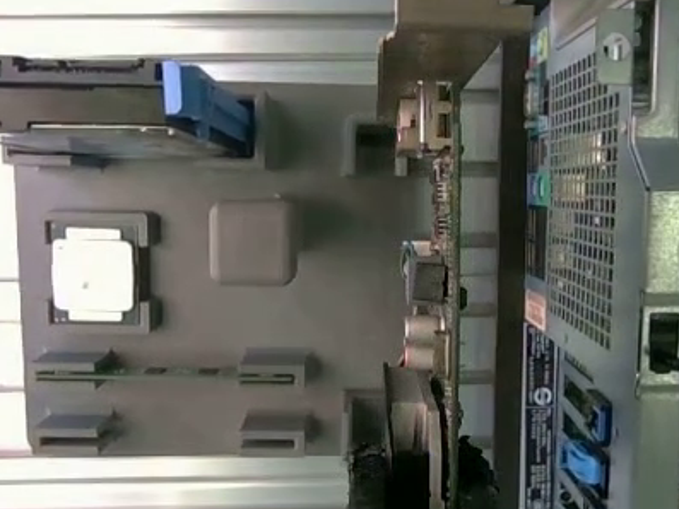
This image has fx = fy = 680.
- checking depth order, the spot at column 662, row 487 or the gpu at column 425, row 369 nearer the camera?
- the gpu at column 425, row 369
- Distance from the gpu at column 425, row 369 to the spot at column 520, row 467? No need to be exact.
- roughly 248 mm
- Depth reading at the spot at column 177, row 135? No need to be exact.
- roughly 240 mm
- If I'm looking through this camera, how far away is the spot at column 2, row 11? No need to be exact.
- roughly 375 mm
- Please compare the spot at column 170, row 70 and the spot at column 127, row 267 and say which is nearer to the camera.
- the spot at column 170, row 70
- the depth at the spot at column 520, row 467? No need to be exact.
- roughly 371 mm
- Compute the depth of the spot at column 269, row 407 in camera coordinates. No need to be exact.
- roughly 383 mm
